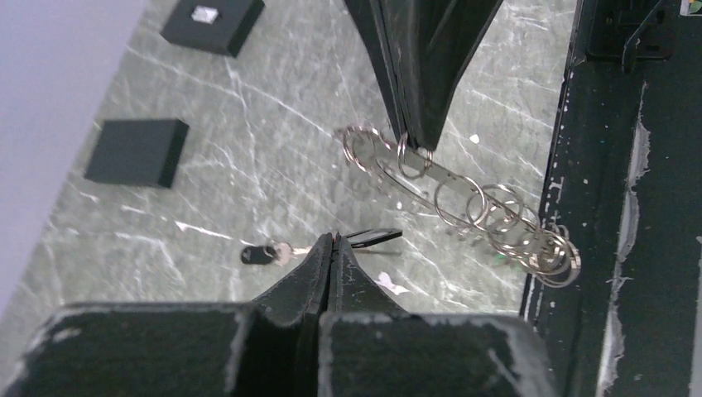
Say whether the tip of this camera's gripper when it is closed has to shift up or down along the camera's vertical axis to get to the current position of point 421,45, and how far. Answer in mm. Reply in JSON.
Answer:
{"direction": "up", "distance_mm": 70}

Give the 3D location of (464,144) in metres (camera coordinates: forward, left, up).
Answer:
(0.380, -0.122, 0.060)

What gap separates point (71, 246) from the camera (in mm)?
543

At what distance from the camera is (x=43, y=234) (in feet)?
1.885

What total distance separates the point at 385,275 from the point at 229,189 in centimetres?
23.8

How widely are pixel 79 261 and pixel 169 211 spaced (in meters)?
0.174

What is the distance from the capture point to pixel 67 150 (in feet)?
1.951

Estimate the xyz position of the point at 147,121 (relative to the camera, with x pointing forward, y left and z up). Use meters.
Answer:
(0.527, 0.301, 0.117)

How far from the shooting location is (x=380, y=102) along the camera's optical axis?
1.413 feet

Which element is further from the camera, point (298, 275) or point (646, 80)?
point (646, 80)

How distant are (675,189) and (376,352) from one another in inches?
15.20

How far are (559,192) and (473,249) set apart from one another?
0.314 feet

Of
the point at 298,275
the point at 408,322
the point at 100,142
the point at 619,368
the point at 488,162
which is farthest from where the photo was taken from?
the point at 100,142

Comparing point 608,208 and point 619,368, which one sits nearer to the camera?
point 619,368

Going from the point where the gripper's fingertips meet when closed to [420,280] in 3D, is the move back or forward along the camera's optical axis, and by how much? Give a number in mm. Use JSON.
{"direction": "forward", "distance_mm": 207}

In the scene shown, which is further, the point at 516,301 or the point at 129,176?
the point at 129,176

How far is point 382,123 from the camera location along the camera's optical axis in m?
0.422

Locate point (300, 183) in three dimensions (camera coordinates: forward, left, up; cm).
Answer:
(43.6, 6.1, 2.1)

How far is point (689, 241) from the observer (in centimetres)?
28.8

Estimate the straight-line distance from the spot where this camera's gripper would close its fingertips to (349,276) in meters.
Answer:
0.052

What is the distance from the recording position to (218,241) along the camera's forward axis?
453mm

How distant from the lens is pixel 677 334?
0.902 ft

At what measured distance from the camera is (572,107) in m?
0.353

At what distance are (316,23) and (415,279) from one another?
377 mm

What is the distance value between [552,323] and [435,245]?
0.121 meters

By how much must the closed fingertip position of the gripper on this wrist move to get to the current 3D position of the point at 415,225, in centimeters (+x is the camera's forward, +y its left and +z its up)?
(22.4, -7.5, -0.8)

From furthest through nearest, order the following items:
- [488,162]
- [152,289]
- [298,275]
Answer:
[152,289] > [488,162] > [298,275]
